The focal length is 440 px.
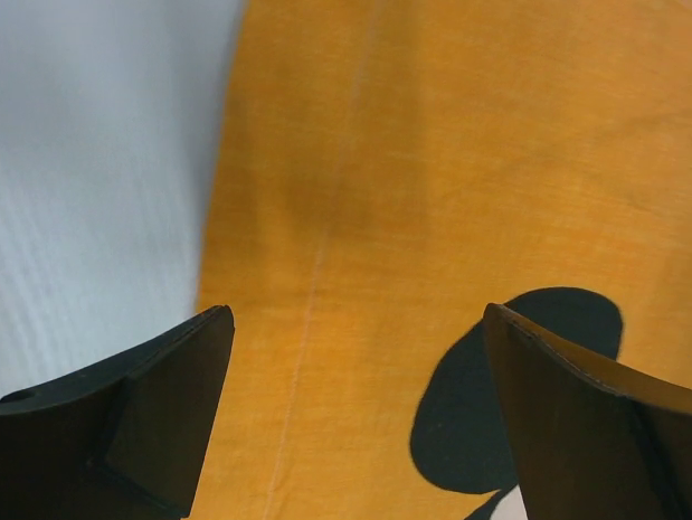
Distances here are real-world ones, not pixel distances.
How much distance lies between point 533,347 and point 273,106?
0.380ft

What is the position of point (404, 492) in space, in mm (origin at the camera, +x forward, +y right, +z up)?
(255, 34, -137)

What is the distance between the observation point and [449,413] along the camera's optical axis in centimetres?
24.2

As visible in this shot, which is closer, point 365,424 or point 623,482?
point 623,482

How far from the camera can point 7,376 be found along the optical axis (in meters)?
0.16

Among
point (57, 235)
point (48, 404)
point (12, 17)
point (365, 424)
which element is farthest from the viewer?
point (365, 424)

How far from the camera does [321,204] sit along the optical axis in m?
0.17

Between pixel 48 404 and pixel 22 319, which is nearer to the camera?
pixel 48 404

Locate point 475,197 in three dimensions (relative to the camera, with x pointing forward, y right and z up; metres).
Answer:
(0.195, 0.058, 0.028)

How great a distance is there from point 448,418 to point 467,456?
0.04 m

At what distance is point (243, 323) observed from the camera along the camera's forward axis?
183mm

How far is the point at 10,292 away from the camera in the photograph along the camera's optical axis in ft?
0.50

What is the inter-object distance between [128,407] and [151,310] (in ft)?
0.30

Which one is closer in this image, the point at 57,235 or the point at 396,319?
the point at 57,235

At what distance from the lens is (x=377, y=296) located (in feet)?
0.65

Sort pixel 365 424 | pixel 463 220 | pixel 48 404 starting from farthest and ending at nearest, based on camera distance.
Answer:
pixel 365 424, pixel 463 220, pixel 48 404

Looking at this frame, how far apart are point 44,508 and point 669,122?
275 mm

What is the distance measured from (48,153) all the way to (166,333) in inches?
2.99

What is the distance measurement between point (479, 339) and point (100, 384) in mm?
187

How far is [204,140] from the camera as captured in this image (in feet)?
0.50

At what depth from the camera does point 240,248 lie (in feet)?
0.56

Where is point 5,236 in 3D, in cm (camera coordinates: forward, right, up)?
(14.6, -11.4, 0.8)

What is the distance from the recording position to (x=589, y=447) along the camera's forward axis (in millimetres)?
80
